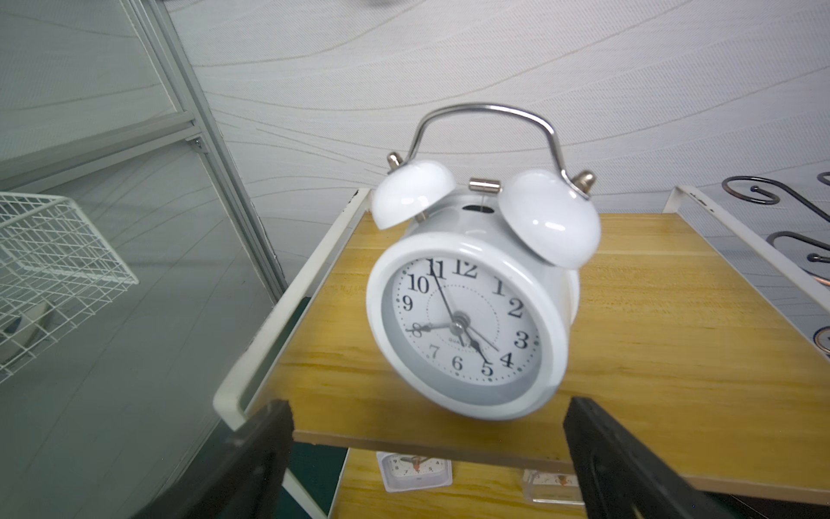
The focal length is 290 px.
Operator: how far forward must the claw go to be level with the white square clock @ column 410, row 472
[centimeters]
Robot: About 7.8 centimeters along the axis.
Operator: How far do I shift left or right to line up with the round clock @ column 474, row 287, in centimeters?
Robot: Just about 1.6 centimeters right.
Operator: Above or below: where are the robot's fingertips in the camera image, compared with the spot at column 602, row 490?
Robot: The robot's fingertips appear above the spot at column 602, row 490 in the camera image.
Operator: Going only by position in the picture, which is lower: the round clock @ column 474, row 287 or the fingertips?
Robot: The fingertips are lower in the picture.
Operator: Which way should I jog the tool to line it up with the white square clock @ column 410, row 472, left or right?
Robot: Looks like left.
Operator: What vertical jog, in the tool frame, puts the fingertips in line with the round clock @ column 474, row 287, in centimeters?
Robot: The TCP, moving up or down in the end effector's frame to center on the round clock @ column 474, row 287, needs to go 3.4 centimeters up.
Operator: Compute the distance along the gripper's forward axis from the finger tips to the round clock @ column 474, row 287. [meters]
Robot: Approx. 0.021 meters.
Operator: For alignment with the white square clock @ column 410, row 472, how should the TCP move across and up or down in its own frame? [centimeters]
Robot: Move the gripper 1.3 centimeters left and 17.3 centimeters down.
